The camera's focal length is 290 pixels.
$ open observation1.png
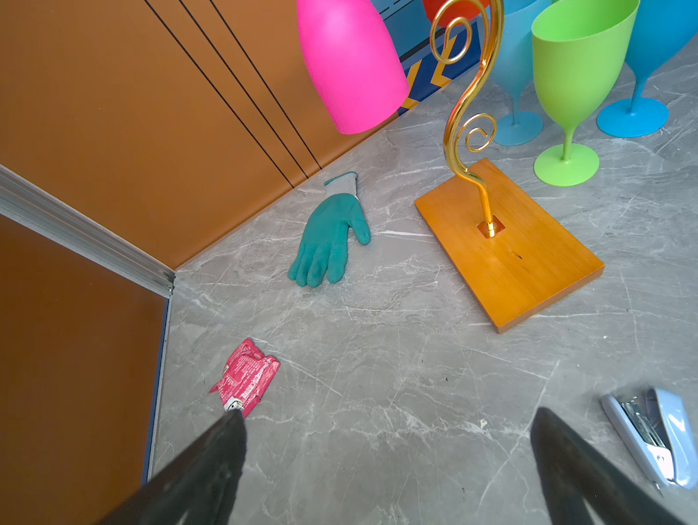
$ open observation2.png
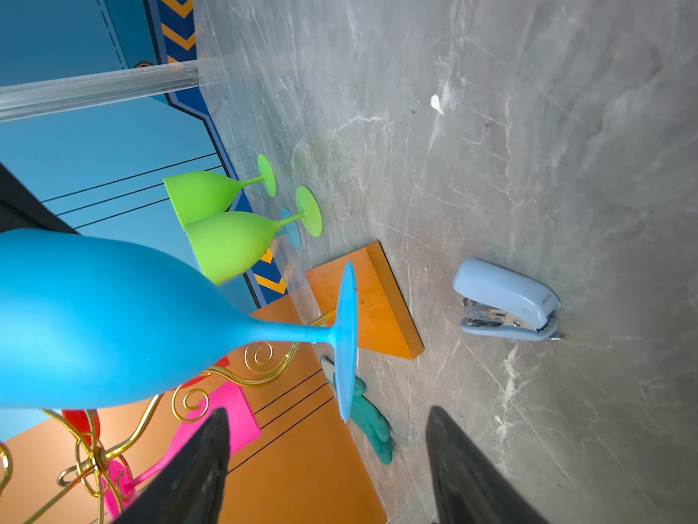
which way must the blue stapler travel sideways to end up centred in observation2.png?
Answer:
Left
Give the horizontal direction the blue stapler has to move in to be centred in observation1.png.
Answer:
Left
